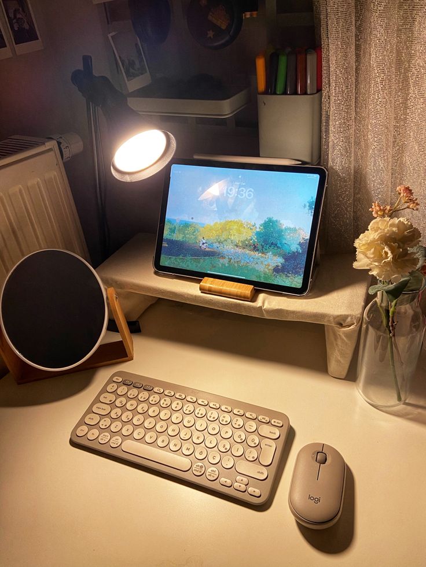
Along its longest axis, how long is the beige fabric cover on shelf?
1. 125.6 centimeters 2. 39.5 centimeters 3. 223.9 centimeters 4. 70.5 centimeters
2. 39.5 centimeters
Would the computer mouse at 317,485 make it through a 5 centimeters-wide passage?
1. No 2. Yes
1. No
teleop here, will the tablet fit between the pads at 10 centimeters open?
1. No 2. Yes
1. No
Order the computer mouse at 317,485 and the beige fabric cover on shelf by distance to the camera: which is closest?
1. the computer mouse 2. the beige fabric cover on shelf
1. the computer mouse
